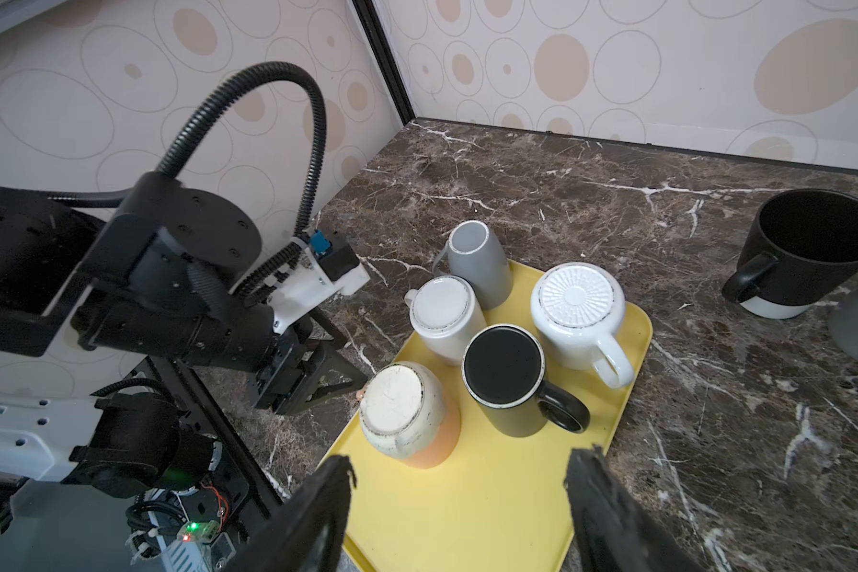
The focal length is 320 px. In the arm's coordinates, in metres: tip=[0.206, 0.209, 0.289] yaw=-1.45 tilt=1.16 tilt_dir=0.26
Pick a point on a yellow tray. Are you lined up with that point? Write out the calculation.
Yellow tray: pixel (477, 516)
Going straight down, the gripper lands at: (540, 528)
Error right in the picture: about -0.061 m
Error up in the picture: about 0.010 m
Picture right, in the arm's axes = (cos(yaw), sin(yaw)) = (cos(-1.45), sin(-1.45)) = (0.121, -0.993)
Picture up, in the arm's axes = (-sin(yaw), cos(yaw)) = (0.993, 0.121)
Move = error right * picture right + error up * picture up = -0.061 * (0.121, -0.993) + 0.010 * (0.993, 0.121) = (0.003, 0.062) m
New position = tip + move = (0.206, 0.209) + (0.003, 0.062) = (0.209, 0.271) m
Distance to move = sqrt(0.003^2 + 0.062^2) = 0.062 m
Lined up (within 0.02 m)? 0.062 >= 0.02, so no
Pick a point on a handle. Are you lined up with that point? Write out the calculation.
Handle: pixel (563, 408)
Going straight down, the gripper lands at: (540, 528)
Error right in the picture: about 0.038 m
Error up in the picture: about 0.076 m
Picture right, in the arm's axes = (cos(yaw), sin(yaw)) = (cos(-1.45), sin(-1.45)) = (0.121, -0.993)
Picture up, in the arm's axes = (-sin(yaw), cos(yaw)) = (0.993, 0.121)
Move = error right * picture right + error up * picture up = 0.038 * (0.121, -0.993) + 0.076 * (0.993, 0.121) = (0.080, -0.029) m
New position = tip + move = (0.206, 0.209) + (0.080, -0.029) = (0.286, 0.180) m
Distance to move = sqrt(0.080^2 + (-0.029)^2) = 0.085 m
Lined up (within 0.02 m)? 0.085 >= 0.02, so no
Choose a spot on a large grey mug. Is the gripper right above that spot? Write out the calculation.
Large grey mug: pixel (474, 250)
Going straight down, the gripper lands at: (540, 528)
Error right in the picture: about -0.028 m
Error up in the picture: about 0.247 m
Picture right, in the arm's axes = (cos(yaw), sin(yaw)) = (cos(-1.45), sin(-1.45)) = (0.121, -0.993)
Picture up, in the arm's axes = (-sin(yaw), cos(yaw)) = (0.993, 0.121)
Move = error right * picture right + error up * picture up = -0.028 * (0.121, -0.993) + 0.247 * (0.993, 0.121) = (0.242, 0.058) m
New position = tip + move = (0.206, 0.209) + (0.242, 0.058) = (0.448, 0.267) m
Distance to move = sqrt(0.242^2 + 0.058^2) = 0.249 m
Lined up (within 0.02 m)? 0.249 >= 0.02, so no
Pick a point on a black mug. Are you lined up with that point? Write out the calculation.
Black mug: pixel (819, 232)
Going straight down, the gripper lands at: (540, 528)
Error right in the picture: about 0.315 m
Error up in the picture: about 0.217 m
Picture right, in the arm's axes = (cos(yaw), sin(yaw)) = (cos(-1.45), sin(-1.45)) = (0.121, -0.993)
Picture up, in the arm's axes = (-sin(yaw), cos(yaw)) = (0.993, 0.121)
Move = error right * picture right + error up * picture up = 0.315 * (0.121, -0.993) + 0.217 * (0.993, 0.121) = (0.254, -0.287) m
New position = tip + move = (0.206, 0.209) + (0.254, -0.287) = (0.460, -0.078) m
Distance to move = sqrt(0.254^2 + (-0.287)^2) = 0.383 m
Lined up (within 0.02 m)? 0.383 >= 0.02, so no
